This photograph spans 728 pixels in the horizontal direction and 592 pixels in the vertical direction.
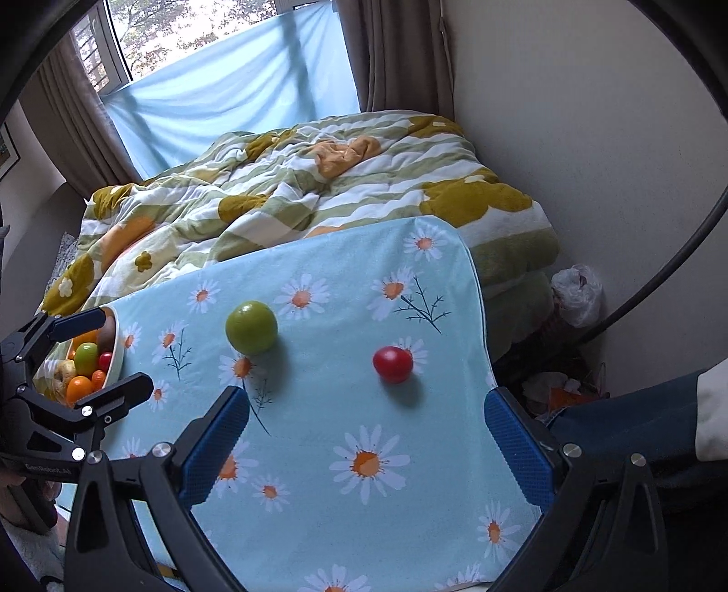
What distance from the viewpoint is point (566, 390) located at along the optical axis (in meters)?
0.520

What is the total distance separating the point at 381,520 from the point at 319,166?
80.4 centimetres

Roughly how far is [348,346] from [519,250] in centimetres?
35.6

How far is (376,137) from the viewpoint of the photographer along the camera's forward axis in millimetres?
783

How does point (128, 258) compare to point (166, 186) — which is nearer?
point (128, 258)

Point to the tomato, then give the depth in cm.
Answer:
(393,363), 22.5 cm

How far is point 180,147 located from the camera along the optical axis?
3.637 ft

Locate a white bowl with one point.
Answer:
(116, 346)

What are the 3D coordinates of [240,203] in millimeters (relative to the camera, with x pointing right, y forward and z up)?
(-336, 666, 291)

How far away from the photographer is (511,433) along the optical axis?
8.4 cm

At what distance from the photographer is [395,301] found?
282mm

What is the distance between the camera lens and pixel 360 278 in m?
0.303

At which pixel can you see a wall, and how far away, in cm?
(568,136), 44.1 cm

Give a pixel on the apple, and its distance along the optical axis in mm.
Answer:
(251,327), 239 mm

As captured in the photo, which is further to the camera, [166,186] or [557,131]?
[166,186]

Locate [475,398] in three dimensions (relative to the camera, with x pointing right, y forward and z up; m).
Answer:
(0.094, 0.215, -0.074)

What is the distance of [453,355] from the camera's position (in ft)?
0.800

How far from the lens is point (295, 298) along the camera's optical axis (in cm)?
30.1

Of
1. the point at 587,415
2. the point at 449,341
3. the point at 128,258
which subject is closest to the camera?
the point at 449,341

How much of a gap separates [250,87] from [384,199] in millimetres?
1113

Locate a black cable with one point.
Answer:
[660,282]

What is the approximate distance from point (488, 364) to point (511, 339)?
44.9cm
